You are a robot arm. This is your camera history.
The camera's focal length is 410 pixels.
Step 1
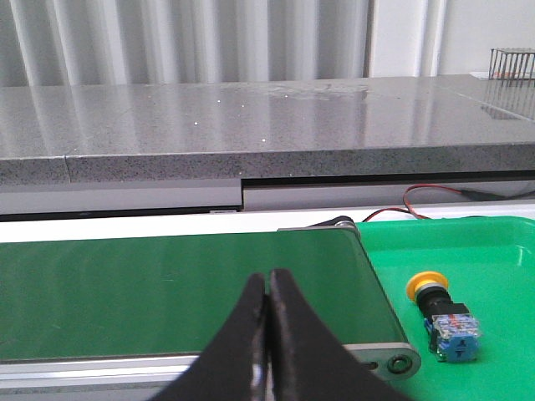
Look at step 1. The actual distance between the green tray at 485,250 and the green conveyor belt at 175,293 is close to thirty-six centimetres.
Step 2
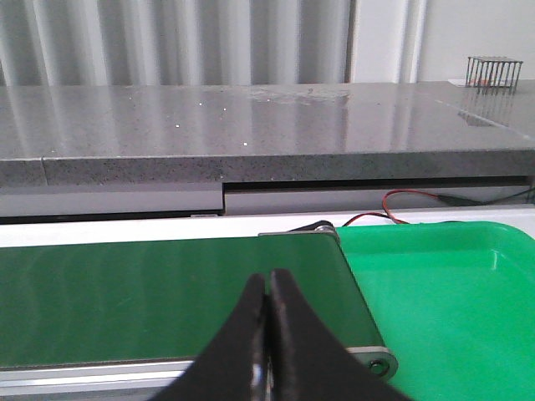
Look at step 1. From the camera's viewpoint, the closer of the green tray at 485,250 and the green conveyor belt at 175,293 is the green conveyor belt.
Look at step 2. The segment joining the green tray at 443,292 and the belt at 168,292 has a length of twenty-eight centimetres.
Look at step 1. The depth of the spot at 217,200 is fifty-nine centimetres.
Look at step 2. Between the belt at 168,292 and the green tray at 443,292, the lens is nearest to the belt.
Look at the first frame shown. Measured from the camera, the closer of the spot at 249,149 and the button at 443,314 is the button at 443,314.
